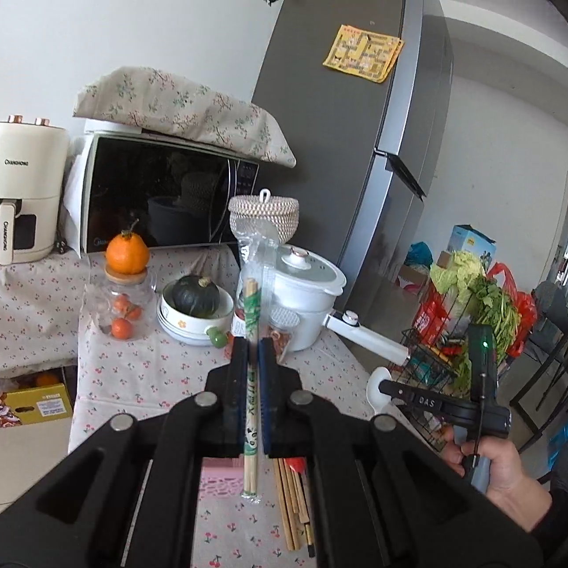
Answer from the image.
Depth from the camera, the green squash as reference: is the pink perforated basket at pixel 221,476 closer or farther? closer
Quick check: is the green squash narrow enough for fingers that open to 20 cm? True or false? true
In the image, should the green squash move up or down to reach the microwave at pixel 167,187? up
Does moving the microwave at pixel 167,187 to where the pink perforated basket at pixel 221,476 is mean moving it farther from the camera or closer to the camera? closer
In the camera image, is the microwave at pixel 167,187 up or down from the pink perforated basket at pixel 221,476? up
